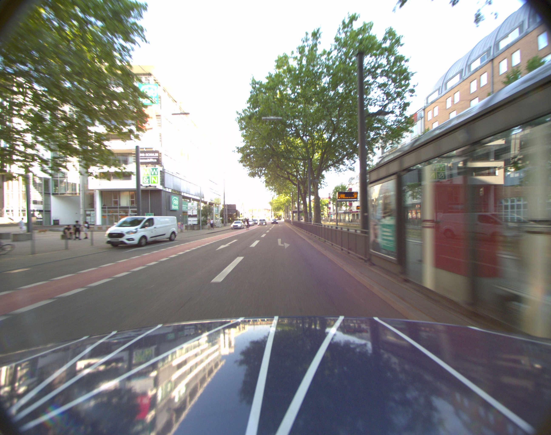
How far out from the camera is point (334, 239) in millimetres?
8667

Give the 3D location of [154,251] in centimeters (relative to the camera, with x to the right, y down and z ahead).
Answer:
(-687, 181, 1092)

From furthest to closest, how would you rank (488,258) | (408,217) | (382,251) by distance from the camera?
1. (382,251)
2. (408,217)
3. (488,258)

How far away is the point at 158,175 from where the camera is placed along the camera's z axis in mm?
31025

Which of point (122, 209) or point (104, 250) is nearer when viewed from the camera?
point (104, 250)

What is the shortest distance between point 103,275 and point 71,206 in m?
50.5

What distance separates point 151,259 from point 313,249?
25.2 ft

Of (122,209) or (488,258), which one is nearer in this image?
(488,258)

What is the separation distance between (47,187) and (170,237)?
45.7 m

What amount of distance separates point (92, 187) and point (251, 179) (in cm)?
2892

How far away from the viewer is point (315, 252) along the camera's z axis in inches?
353

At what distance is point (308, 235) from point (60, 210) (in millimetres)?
50955

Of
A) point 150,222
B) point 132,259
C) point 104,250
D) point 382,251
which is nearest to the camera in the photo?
point 382,251

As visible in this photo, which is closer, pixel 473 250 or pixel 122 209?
pixel 473 250

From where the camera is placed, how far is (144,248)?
1213 cm

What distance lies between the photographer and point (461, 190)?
2871 millimetres

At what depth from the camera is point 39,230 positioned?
20523mm

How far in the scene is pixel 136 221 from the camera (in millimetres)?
13524

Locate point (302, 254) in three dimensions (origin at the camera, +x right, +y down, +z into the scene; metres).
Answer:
(1.17, 1.58, 8.66)

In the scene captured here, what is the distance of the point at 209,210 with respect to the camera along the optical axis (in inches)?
1301

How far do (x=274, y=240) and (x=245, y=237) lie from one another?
14.3 ft

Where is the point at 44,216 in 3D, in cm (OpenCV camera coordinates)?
(-4281, -51, 3571)

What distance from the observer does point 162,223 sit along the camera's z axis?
46.9ft
